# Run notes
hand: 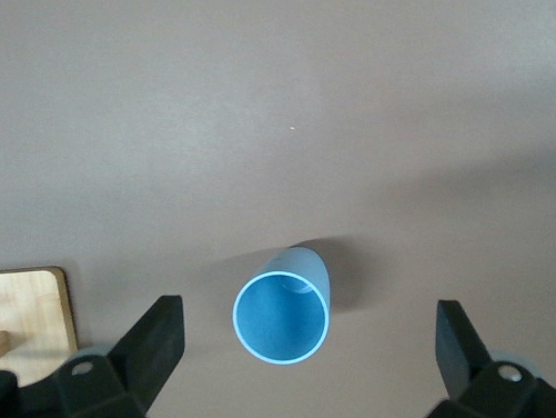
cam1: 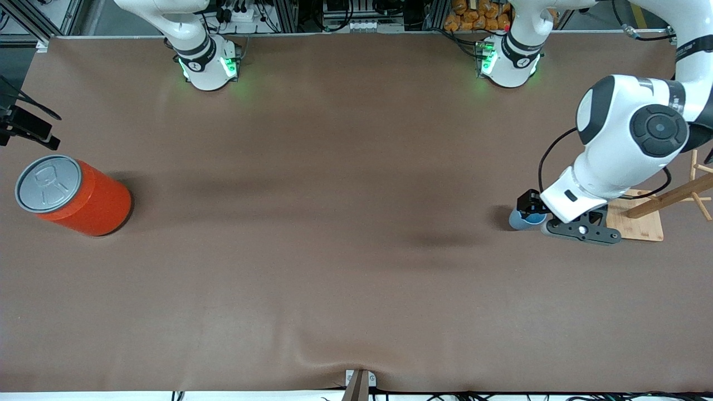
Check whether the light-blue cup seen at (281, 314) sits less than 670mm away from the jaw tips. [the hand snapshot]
yep
